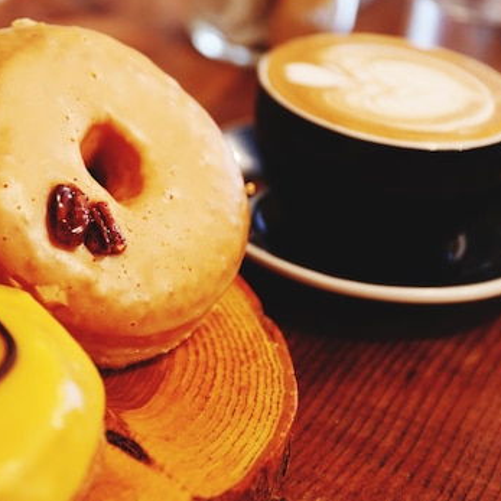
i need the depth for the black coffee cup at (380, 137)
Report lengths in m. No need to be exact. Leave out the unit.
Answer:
0.55
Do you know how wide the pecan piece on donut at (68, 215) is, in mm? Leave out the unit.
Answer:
13
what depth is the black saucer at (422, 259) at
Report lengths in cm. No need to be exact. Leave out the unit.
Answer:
58
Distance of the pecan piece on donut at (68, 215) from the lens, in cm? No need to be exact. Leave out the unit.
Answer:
45
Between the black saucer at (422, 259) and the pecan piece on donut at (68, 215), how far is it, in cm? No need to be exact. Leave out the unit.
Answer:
19
